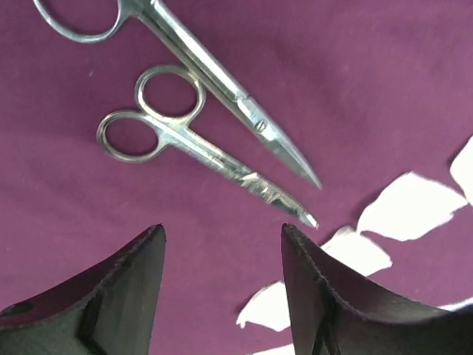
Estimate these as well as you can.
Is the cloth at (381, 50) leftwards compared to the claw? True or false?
False.
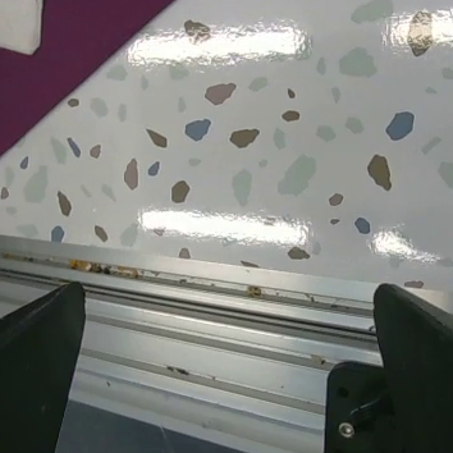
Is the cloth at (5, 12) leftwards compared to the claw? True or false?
True.
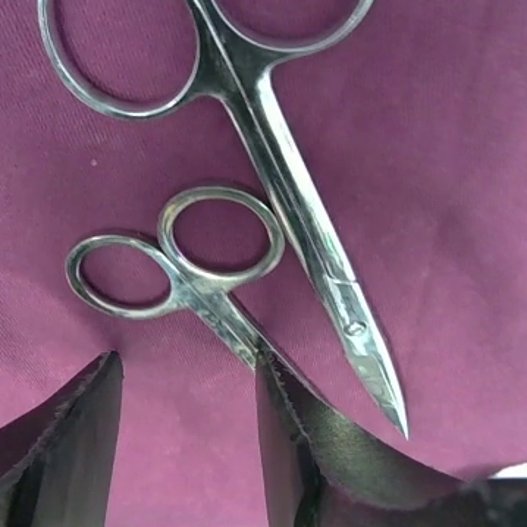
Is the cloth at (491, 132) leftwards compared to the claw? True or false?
False.
